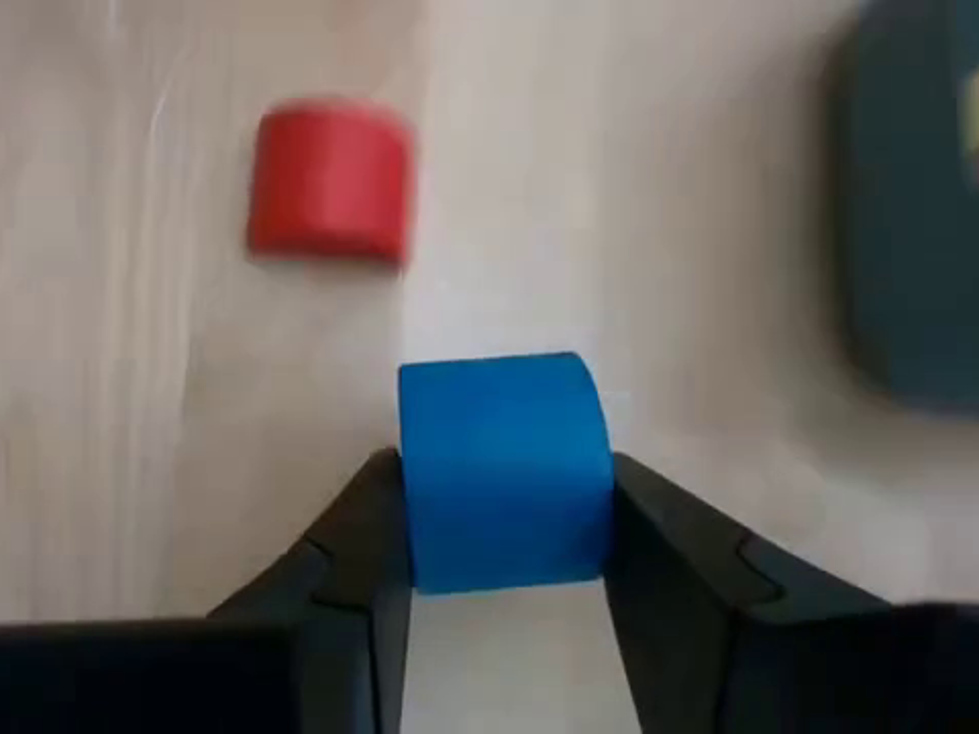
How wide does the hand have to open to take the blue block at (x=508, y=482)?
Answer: 1.1 inches.
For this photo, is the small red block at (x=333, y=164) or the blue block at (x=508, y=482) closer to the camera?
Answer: The blue block.
